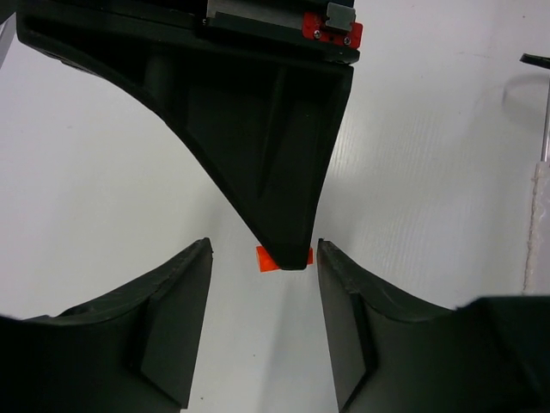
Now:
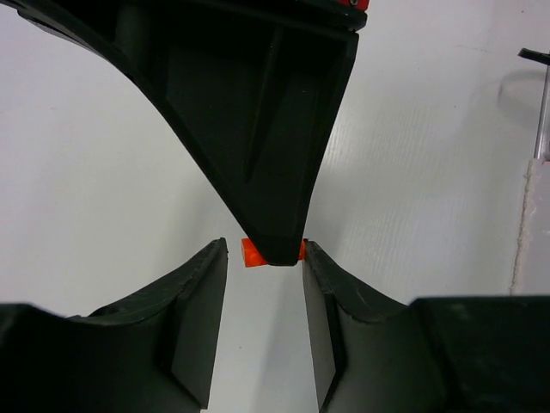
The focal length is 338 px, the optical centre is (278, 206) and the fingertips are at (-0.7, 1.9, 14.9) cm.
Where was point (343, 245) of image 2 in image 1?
[352, 252]
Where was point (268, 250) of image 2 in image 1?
[280, 256]
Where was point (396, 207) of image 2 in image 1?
[404, 214]
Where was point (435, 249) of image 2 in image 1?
[444, 254]
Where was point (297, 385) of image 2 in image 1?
[309, 385]
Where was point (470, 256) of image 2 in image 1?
[480, 260]
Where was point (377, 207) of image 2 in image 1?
[385, 214]
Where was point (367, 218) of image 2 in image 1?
[375, 224]
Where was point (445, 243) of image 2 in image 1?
[454, 248]
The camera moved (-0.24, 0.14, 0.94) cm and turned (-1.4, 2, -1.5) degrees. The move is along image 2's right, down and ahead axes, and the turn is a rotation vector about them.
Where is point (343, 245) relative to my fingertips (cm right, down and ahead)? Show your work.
Match in image 1: (352, 252)
Lens distortion: small
Without the rotation = (352, 252) rotated by (1.4, -2, 1.5) degrees = (338, 245)
Parallax in x = 338 - 343 = -5 px, too small to triangulate
Estimated depth ≈ 34.7 cm
Right of the camera = (x - centre x) × depth / focal length = (343 - 278) × 34.7 / 338 = 6.7 cm
Down from the camera = (y - centre y) × depth / focal length = (245 - 206) × 34.7 / 338 = 4.0 cm
Offset = (right, down, depth) - fingertips = (6.7, 4.0, 34.7) - (-0.7, 1.9, 14.9) = (7.4, 2.1, 19.8) cm
Is that point where the fingertips would close? no
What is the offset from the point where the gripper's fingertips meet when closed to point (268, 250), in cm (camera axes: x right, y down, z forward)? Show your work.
Match in image 1: (280, 256)
Lens distortion: small
Without the rotation = (280, 256) rotated by (1.4, -2, 1.5) degrees = (267, 247)
Parallax in y = 247 - 250 = -3 px, too small to triangulate
Estimated depth ≈ 12.4 cm
Right of the camera = (x - centre x) × depth / focal length = (268 - 278) × 12.4 / 338 = -0.4 cm
Down from the camera = (y - centre y) × depth / focal length = (250 - 206) × 12.4 / 338 = 1.6 cm
Offset = (right, down, depth) - fingertips = (-0.4, 1.6, 12.4) - (-0.7, 1.9, 14.9) = (0.3, -0.3, -2.5) cm
Is that point where the fingertips would close? no
